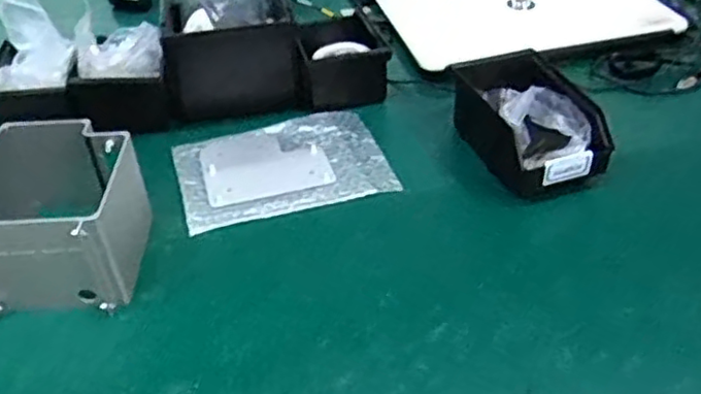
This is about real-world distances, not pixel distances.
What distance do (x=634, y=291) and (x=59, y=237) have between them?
487mm

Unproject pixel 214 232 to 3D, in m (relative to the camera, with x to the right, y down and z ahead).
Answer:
(-0.133, 0.035, 0.673)

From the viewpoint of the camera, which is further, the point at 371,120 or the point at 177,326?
the point at 371,120

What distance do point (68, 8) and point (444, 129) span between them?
76.0 centimetres

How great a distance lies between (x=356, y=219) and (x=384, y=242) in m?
0.044

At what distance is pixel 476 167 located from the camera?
741 millimetres

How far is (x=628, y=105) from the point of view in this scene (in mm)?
828

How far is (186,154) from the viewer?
77.7 cm

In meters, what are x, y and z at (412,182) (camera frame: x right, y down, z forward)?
(0.066, -0.016, 0.724)

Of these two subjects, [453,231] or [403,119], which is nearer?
[453,231]

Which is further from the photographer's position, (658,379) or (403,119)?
(403,119)

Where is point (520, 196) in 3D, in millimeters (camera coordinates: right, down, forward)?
(173, -1, 703)

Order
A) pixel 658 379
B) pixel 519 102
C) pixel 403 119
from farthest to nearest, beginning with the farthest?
pixel 403 119, pixel 519 102, pixel 658 379

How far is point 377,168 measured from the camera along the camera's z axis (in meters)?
0.751

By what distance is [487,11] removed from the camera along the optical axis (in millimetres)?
1015

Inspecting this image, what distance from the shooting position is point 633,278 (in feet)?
1.996

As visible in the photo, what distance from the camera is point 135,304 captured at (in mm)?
606

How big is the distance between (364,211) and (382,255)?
0.211ft

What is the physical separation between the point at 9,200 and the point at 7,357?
21.1cm

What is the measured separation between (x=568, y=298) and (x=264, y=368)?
0.267m

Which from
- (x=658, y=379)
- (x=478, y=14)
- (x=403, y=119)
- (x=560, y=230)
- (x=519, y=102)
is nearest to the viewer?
(x=658, y=379)

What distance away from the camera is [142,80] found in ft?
2.475

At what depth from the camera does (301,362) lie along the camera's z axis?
0.555 m
